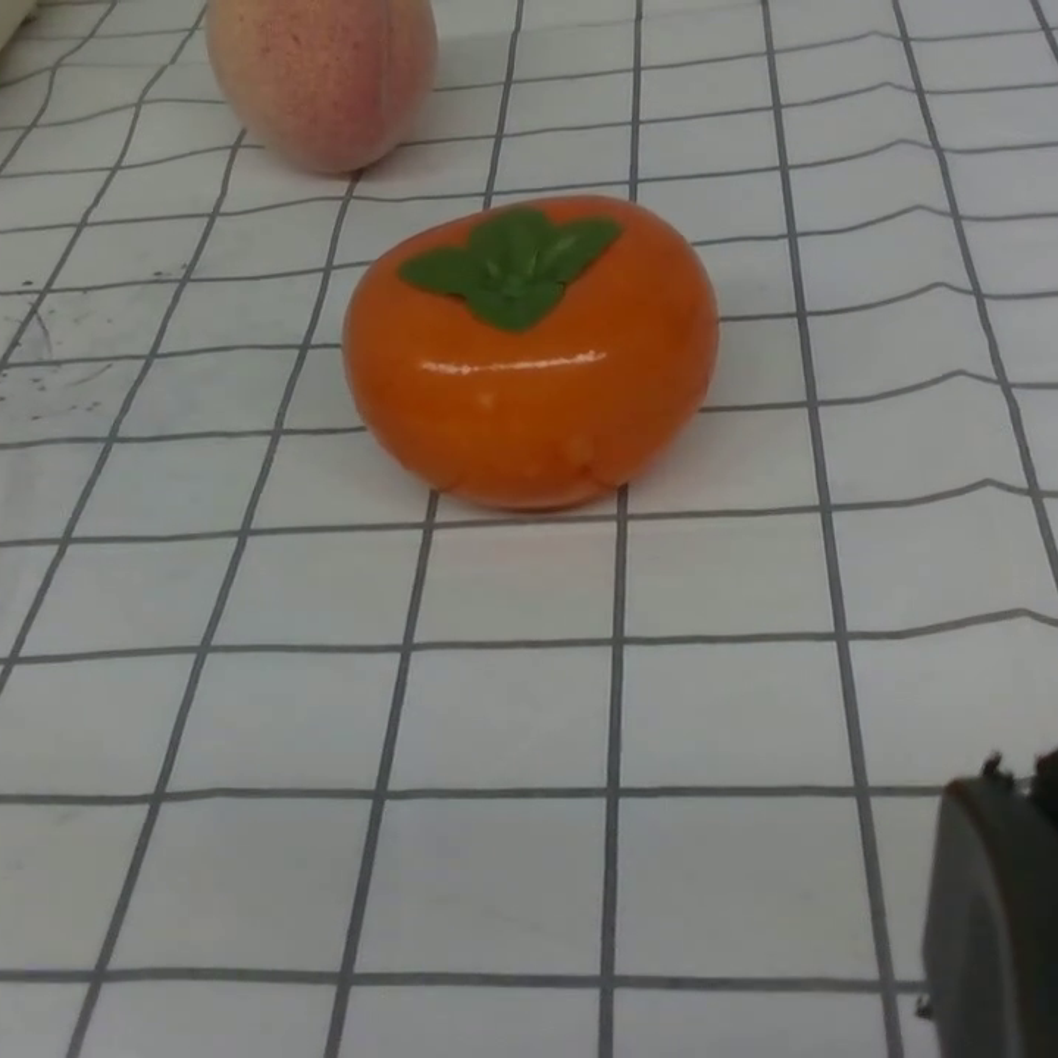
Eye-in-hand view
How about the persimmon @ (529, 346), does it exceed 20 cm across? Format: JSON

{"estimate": false}

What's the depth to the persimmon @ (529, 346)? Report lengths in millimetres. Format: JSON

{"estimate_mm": 284}

